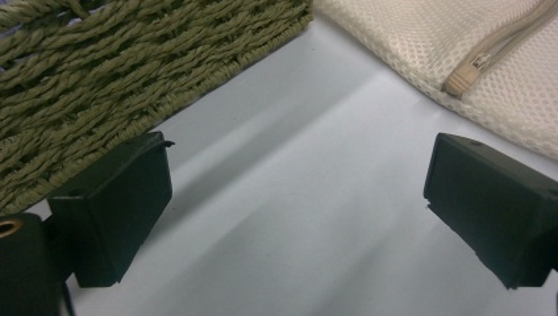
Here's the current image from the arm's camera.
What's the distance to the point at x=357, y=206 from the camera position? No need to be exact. 12 cm
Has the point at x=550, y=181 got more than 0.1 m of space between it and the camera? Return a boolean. False
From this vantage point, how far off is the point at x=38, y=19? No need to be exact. 9 cm
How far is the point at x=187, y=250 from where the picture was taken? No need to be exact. 11 cm
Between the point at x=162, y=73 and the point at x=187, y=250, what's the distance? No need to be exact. 8 cm
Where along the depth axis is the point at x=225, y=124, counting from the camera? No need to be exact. 15 cm
